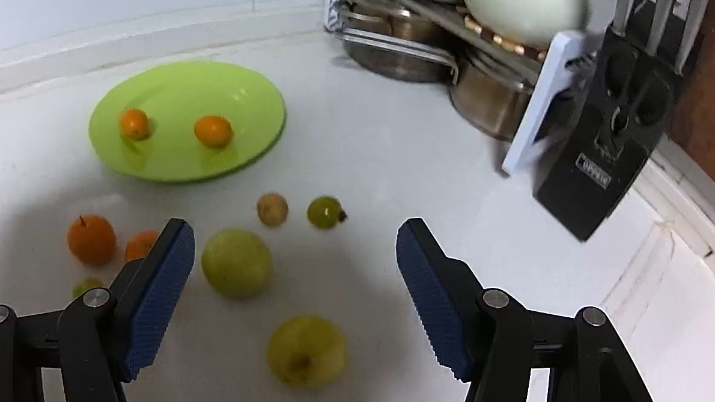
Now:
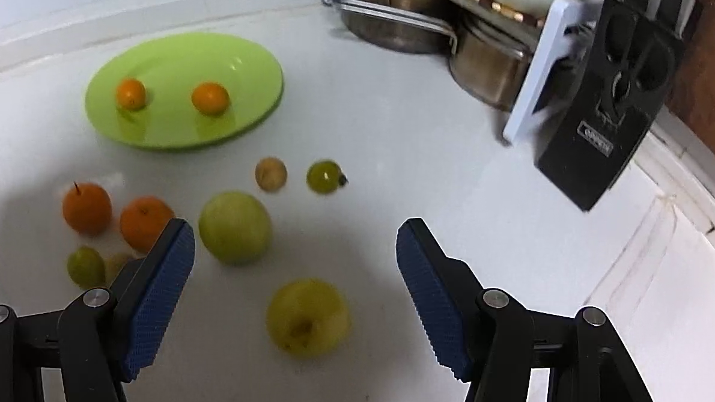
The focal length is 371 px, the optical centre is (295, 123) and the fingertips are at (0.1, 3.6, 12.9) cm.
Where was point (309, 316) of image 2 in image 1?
[308, 352]
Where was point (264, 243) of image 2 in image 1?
[265, 279]
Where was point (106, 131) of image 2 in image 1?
[110, 160]
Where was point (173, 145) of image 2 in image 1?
[176, 178]
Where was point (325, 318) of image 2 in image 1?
[323, 354]
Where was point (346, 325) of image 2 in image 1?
[343, 360]
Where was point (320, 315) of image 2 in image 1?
[318, 351]
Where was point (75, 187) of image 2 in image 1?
[80, 219]
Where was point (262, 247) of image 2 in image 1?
[263, 282]
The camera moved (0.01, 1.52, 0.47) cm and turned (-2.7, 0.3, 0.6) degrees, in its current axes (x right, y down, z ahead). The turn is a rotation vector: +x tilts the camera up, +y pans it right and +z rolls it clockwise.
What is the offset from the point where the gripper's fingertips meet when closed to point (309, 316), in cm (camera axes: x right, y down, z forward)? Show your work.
Same point in image 1: (308, 352)
Lens distortion: too large to triangulate
Estimated depth: about 17.3 cm
Right of the camera: about 0.7 cm
Down from the camera: about 10.0 cm
Offset = (right, down, depth) - fingertips = (0.7, 10.0, 17.3) - (0.1, 3.6, 12.9) = (0.6, 6.4, 4.4) cm
Would closing now pinch that exact spot? no
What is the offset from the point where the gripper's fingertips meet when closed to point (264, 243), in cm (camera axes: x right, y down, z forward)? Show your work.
Same point in image 1: (265, 279)
Lens distortion: too large to triangulate
Estimated depth: about 23.5 cm
Right of the camera: about -2.1 cm
Down from the camera: about 7.9 cm
Offset = (right, down, depth) - fingertips = (-2.1, 7.9, 23.5) - (0.1, 3.6, 12.9) = (-2.2, 4.3, 10.6) cm
Would closing now pinch that exact spot? no
